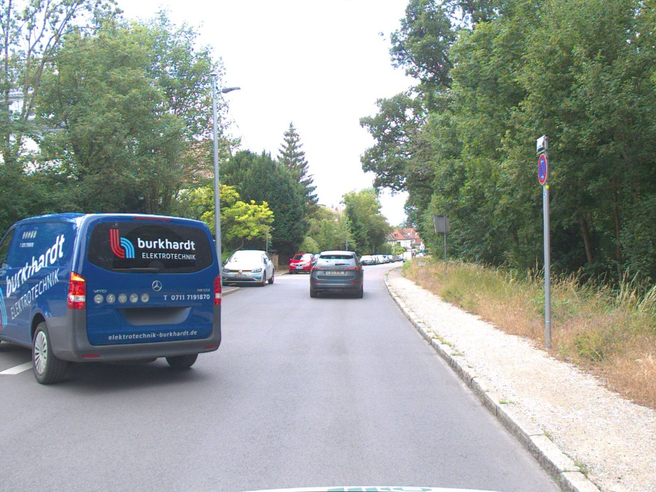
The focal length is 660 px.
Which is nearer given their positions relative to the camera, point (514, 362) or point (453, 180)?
point (514, 362)

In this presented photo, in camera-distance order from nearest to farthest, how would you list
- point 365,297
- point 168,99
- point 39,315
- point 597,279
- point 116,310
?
point 116,310 → point 39,315 → point 597,279 → point 365,297 → point 168,99

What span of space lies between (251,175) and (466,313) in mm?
38343

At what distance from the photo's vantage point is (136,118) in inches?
856

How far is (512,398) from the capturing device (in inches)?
252

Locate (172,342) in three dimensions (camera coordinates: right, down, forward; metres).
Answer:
(-1.69, 1.01, 7.27)

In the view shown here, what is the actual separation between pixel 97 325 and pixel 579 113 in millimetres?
11091

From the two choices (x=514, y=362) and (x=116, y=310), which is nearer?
(x=116, y=310)

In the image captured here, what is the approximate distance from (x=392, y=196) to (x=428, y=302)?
57324 millimetres

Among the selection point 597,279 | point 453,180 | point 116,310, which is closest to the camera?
point 116,310

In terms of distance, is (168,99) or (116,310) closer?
(116,310)

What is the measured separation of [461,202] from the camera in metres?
25.4

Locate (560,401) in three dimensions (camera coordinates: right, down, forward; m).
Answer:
(2.17, 1.39, 6.14)

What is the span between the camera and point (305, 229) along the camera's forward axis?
196ft

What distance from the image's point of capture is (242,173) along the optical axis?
5224cm

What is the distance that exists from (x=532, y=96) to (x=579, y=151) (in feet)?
7.20

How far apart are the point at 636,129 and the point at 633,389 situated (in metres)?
7.82

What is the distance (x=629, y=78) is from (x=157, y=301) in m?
10.9

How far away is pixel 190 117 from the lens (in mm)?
25351

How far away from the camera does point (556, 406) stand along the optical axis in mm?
6028

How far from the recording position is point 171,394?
7.14m

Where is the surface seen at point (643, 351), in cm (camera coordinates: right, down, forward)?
(348, 111, 721)

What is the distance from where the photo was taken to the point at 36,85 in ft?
69.5
